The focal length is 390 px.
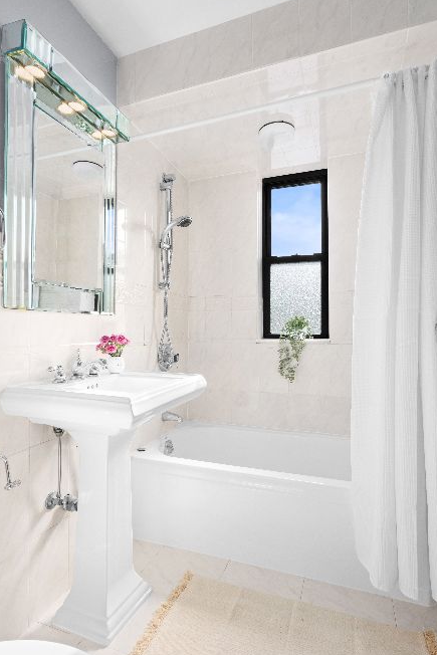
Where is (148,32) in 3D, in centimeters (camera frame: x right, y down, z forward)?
(-34, -143, 189)

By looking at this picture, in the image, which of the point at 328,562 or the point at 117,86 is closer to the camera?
the point at 328,562

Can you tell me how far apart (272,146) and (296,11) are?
747 millimetres

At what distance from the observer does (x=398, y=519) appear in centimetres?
140

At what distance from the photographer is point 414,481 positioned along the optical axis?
138cm

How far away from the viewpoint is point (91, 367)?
5.67 ft

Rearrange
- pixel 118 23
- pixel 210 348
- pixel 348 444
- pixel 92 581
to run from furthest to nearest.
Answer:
pixel 210 348
pixel 348 444
pixel 118 23
pixel 92 581

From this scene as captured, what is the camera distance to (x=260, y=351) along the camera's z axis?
2816 millimetres

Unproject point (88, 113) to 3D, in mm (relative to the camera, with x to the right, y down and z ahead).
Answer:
(-594, -981, 1781)

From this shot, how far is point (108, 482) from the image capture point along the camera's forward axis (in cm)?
147

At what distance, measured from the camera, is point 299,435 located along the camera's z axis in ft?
8.60

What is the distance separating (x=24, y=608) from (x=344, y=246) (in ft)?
8.34

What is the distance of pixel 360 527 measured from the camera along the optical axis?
1531 millimetres

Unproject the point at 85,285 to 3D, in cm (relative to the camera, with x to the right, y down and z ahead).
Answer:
(-62, -19, 181)

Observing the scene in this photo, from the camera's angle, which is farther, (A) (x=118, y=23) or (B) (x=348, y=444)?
(B) (x=348, y=444)

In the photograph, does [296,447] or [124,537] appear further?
[296,447]

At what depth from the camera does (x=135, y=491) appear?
2022 millimetres

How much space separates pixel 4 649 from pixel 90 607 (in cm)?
72

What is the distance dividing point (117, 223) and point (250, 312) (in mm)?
1198

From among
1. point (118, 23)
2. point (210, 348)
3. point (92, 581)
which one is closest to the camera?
point (92, 581)

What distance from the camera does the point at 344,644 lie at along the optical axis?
1394 mm

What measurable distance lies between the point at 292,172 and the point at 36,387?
2314 millimetres

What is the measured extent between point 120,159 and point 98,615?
209 centimetres
